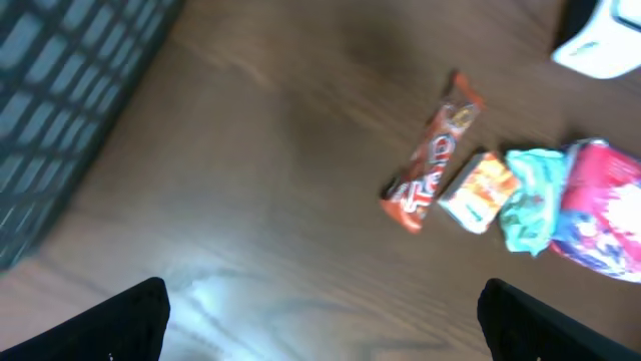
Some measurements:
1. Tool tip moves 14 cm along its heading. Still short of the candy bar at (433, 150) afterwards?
Yes
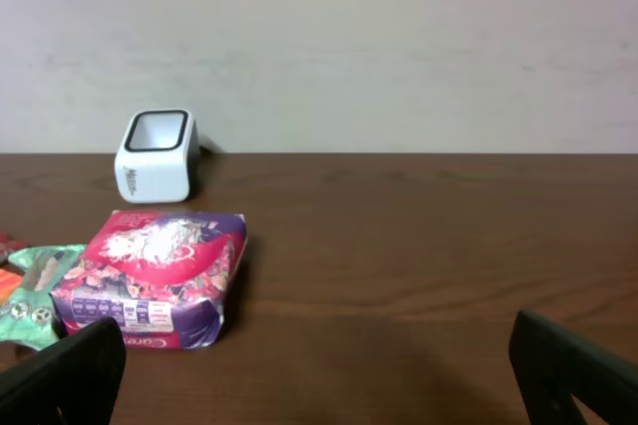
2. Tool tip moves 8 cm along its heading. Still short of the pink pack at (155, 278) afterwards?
Yes
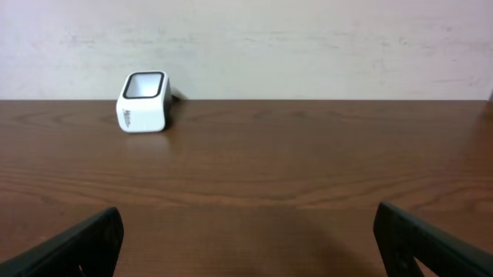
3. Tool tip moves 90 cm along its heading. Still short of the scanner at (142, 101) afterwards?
No
